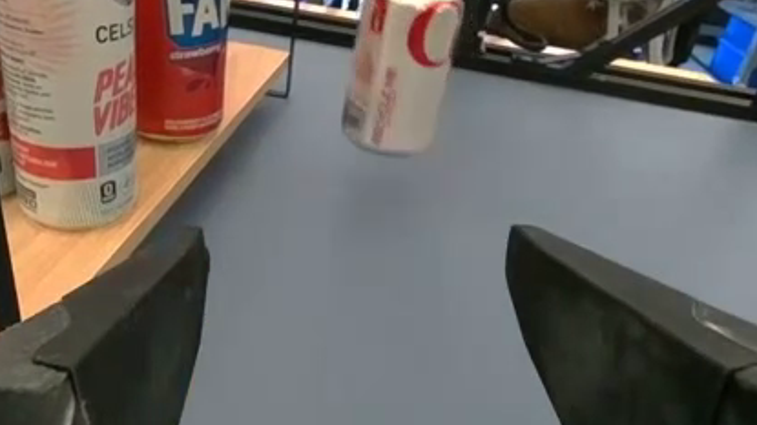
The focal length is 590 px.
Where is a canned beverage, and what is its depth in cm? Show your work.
Position in the image: (413, 0)
Edge pixels: (354, 47), (448, 68)
Apparent size = √((448 - 354)² + (68 - 47)²) = 96 px
True size ≈ 6.1 cm
Depth = focal length · true size / apparent size = 590 · 6.1 / 96 = 37.5 cm
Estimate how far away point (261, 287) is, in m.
0.347
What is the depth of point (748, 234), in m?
0.476
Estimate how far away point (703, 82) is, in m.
0.753
